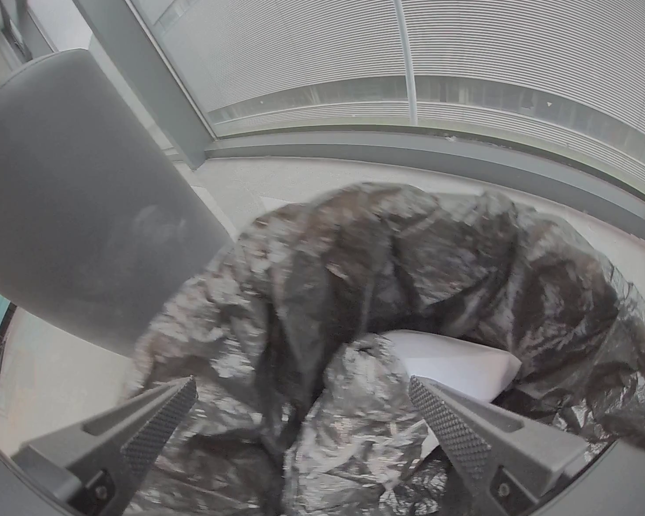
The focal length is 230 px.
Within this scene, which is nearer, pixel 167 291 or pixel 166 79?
pixel 167 291

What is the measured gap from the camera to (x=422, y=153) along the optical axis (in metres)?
0.414

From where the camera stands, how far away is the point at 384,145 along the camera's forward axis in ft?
1.479

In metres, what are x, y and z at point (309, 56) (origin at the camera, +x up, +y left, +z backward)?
(0.462, 0.019, -0.424)

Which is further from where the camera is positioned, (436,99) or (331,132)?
(331,132)

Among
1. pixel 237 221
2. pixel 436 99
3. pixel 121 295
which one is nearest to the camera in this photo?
pixel 121 295

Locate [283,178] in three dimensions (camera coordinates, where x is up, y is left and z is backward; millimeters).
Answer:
(204, 97, -562)

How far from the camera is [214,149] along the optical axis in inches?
30.60

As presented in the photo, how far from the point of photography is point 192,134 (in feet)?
2.489

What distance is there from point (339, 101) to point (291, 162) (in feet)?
0.665

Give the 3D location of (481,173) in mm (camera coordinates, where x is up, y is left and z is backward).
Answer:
(158, -300, -370)

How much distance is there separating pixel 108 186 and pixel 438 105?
0.553 meters

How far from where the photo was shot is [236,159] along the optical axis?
0.734 m

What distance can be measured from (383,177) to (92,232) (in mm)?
485

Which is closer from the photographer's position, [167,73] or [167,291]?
[167,291]

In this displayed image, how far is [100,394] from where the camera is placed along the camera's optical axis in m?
0.328

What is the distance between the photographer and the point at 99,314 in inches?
7.32

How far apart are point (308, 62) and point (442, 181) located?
1.314ft

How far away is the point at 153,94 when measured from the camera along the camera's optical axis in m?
0.581

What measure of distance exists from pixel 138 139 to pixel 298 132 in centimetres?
48.8

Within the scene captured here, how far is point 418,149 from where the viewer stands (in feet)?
1.359

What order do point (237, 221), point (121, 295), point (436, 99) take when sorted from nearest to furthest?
point (121, 295)
point (436, 99)
point (237, 221)

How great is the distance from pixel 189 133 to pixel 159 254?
0.783 metres
